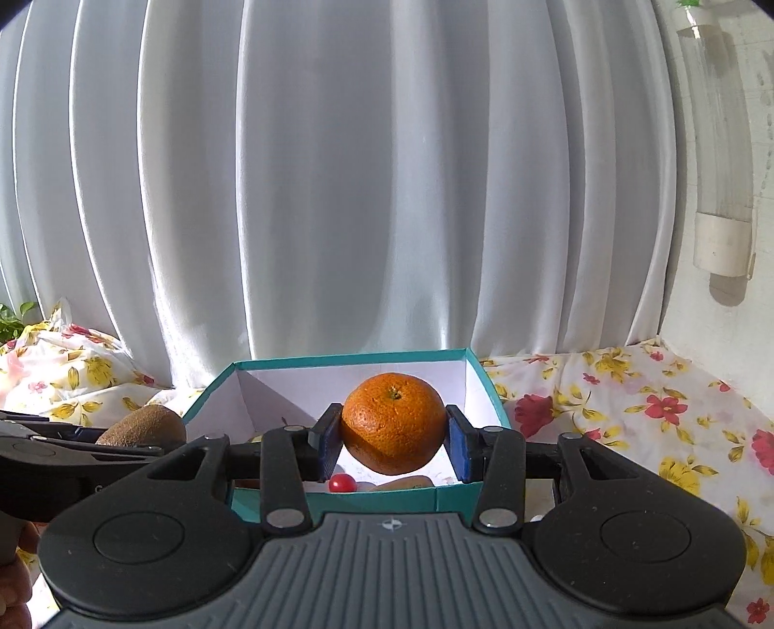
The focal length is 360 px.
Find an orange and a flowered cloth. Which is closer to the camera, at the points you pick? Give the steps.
Orange: at (393, 418), depth ≈ 12.2 cm
Flowered cloth: at (641, 400), depth ≈ 42.7 cm
Comparison: 12.2 < 42.7
Answer: orange
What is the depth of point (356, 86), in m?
0.410
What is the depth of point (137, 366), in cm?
56.3
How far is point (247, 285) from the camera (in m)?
0.485
